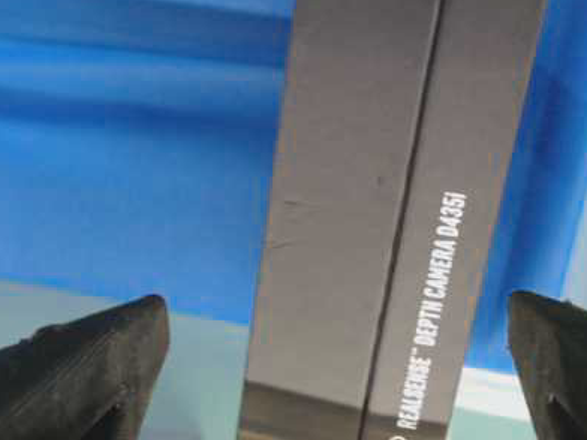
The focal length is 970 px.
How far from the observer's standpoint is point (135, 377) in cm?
14.3

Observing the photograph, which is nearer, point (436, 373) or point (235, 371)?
point (436, 373)

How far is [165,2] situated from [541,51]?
0.379 ft

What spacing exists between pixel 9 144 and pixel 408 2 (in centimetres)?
16.9

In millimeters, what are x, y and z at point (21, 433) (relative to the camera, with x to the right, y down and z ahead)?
(-29, 23, 104)

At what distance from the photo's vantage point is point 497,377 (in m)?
0.35

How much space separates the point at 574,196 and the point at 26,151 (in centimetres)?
17.9

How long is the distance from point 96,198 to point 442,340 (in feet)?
0.48

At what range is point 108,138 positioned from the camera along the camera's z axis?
1.058 feet

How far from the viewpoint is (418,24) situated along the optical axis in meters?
0.21

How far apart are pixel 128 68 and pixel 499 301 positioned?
14.1cm

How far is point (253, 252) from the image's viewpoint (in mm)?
326

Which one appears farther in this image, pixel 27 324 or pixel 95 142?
pixel 27 324

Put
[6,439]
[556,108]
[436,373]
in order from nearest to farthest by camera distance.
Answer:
[6,439] → [436,373] → [556,108]

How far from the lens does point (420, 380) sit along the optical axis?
0.767ft

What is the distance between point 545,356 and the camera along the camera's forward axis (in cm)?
14.0

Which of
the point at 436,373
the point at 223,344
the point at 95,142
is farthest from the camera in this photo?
the point at 223,344

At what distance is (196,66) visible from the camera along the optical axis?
0.31 m

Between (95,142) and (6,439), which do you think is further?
(95,142)

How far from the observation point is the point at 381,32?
0.21 m

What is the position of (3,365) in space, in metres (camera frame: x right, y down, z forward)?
(-0.034, 0.017, 0.116)

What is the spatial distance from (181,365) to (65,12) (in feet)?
0.45

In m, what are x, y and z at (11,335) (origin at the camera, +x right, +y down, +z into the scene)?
(-0.108, 0.045, 0.377)
